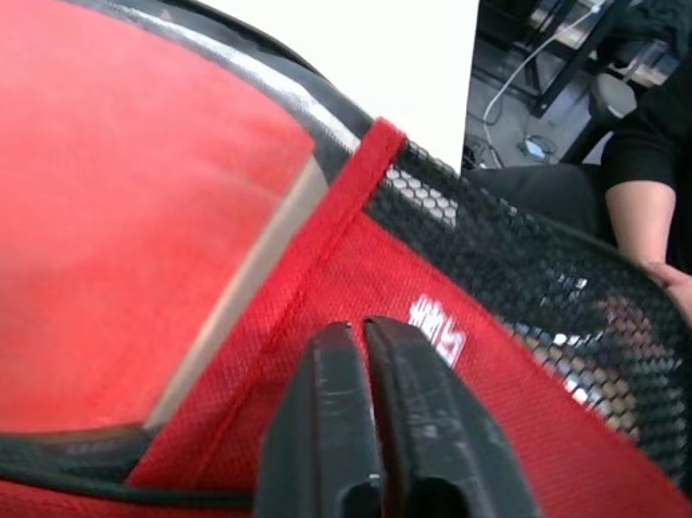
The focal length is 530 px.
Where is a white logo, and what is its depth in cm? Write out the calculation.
Location: (429, 317)
Edges: (415, 303), (460, 352)
Apparent size = sqrt((460 - 415)^2 + (352 - 303)^2) = 67 px
True size: about 1.6 cm
Distance from the camera = focal length * true size / apparent size = 530 * 1.6 / 67 = 12.7 cm
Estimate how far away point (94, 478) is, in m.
0.10
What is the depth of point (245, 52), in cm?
19.7
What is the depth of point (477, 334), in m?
0.13
